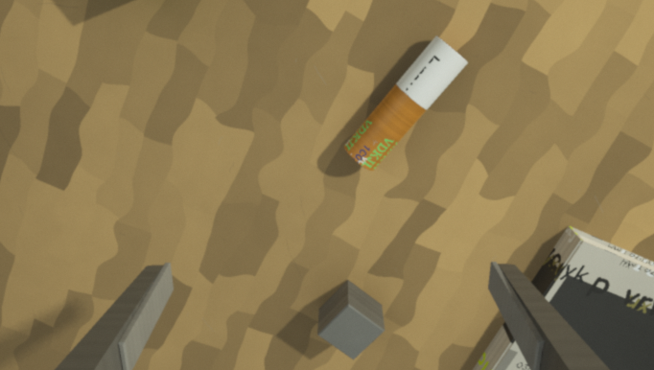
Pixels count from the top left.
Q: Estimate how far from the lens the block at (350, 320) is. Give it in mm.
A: 276 mm
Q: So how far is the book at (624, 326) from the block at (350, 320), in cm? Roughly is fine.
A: 14 cm
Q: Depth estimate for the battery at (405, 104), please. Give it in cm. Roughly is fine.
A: 24 cm
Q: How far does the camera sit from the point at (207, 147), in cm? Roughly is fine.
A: 27 cm
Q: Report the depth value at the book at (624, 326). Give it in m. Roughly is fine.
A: 0.28 m
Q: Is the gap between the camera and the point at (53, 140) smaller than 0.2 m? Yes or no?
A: no
